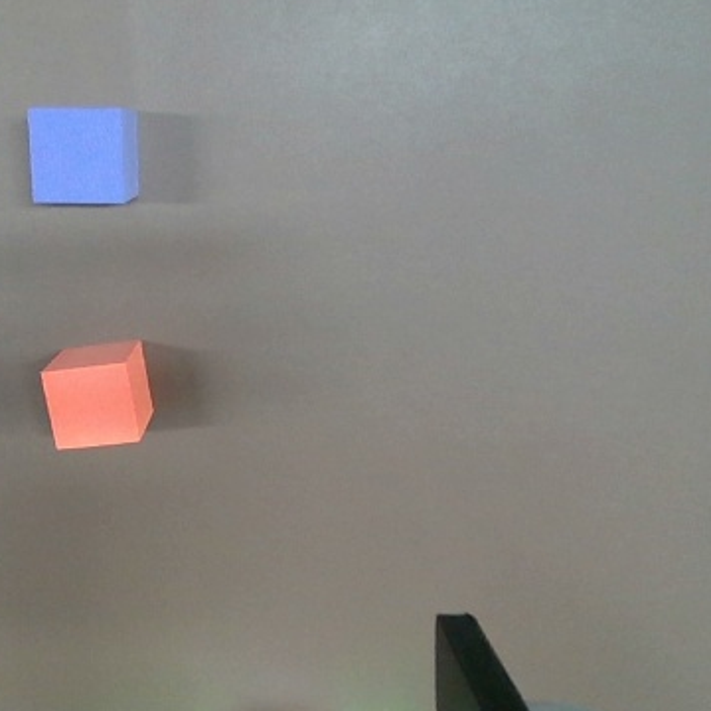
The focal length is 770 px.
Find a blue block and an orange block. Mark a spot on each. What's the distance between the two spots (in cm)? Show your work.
Blue block: at (83, 149), depth ≈ 50.3 cm
Orange block: at (95, 388), depth ≈ 55.4 cm
Offset in the image plane ≈ 16.0 cm
Depth offset = 55.4 - 50.3 = 5.1 cm
Total distance = √(offset in the image plane² + depth offset²) = √(16.0² + 5.1²) = 16.8 cm
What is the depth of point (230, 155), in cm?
55.8
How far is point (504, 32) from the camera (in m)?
0.527
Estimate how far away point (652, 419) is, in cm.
61.0
